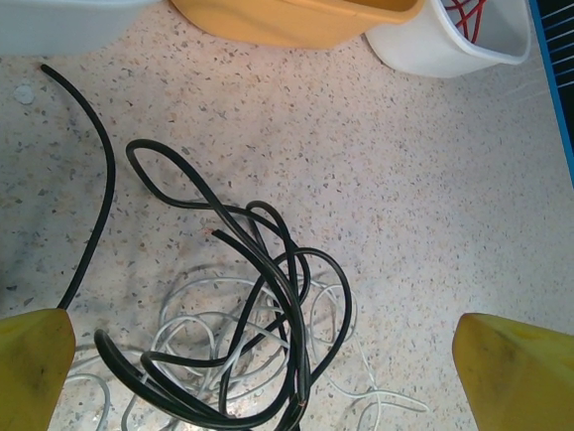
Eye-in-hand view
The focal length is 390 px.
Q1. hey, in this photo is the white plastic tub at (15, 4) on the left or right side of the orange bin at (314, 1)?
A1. left

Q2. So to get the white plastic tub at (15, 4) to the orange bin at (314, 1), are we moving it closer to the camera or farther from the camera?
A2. farther

